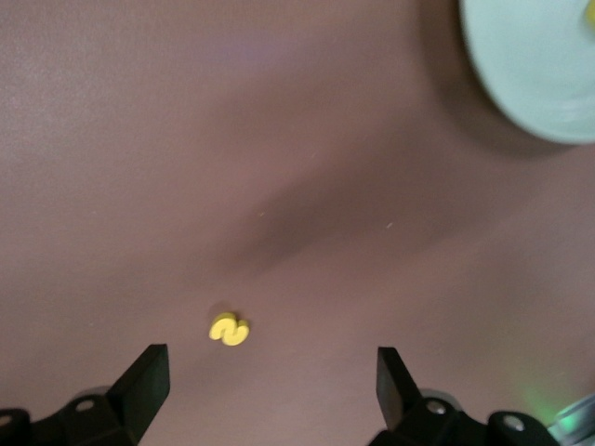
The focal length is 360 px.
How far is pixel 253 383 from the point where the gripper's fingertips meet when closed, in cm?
13.6

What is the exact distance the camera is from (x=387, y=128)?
22.6 cm

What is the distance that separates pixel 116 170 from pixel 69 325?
0.112m

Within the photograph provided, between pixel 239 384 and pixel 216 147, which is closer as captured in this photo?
pixel 216 147

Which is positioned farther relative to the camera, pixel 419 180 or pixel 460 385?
pixel 460 385

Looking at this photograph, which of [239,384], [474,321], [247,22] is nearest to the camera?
[247,22]

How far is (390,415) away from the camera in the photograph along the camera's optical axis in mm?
125

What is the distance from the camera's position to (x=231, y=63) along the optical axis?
0.197m

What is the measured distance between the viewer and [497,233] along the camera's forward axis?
10.67 inches

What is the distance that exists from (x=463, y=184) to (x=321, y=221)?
0.103 meters

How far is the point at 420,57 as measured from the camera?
0.699ft

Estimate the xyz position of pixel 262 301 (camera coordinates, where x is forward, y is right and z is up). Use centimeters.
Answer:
(25.5, -2.6, -5.5)

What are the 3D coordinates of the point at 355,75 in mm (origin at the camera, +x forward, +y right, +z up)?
(211, 33, 88)

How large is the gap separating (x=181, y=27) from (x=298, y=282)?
6.75 inches

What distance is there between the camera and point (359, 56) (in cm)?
20.7

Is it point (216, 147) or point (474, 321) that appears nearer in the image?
point (216, 147)

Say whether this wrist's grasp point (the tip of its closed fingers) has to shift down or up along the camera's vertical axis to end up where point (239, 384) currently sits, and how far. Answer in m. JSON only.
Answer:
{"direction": "down", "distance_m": 0.064}

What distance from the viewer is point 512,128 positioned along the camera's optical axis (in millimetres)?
241

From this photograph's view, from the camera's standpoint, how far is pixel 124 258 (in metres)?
0.226

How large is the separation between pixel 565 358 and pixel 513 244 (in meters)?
0.154

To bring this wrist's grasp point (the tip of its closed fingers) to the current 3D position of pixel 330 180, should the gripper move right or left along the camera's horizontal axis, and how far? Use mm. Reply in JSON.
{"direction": "right", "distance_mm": 31}

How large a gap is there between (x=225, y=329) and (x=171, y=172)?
0.112 meters

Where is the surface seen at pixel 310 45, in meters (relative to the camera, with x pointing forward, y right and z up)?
(0.201, 0.006, 0.101)

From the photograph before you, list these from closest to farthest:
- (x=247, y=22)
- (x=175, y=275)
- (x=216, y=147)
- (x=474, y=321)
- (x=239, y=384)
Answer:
(x=247, y=22) → (x=216, y=147) → (x=175, y=275) → (x=239, y=384) → (x=474, y=321)

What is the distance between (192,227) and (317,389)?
0.172m

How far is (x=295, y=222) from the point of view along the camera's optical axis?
0.781ft

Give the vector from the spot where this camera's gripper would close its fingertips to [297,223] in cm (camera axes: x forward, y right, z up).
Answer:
(7.5, 1.0, 6.0)
